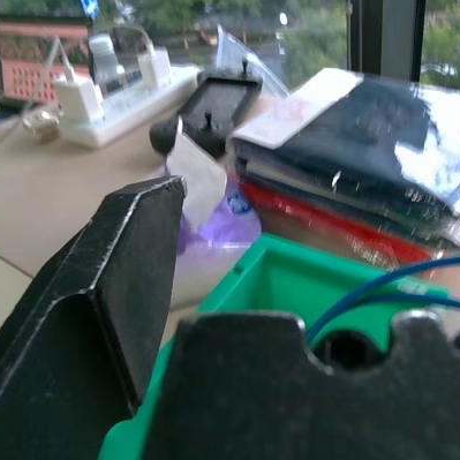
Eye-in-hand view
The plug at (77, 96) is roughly 6.4 centimeters across.
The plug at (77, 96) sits 62.1 centimeters from the camera.
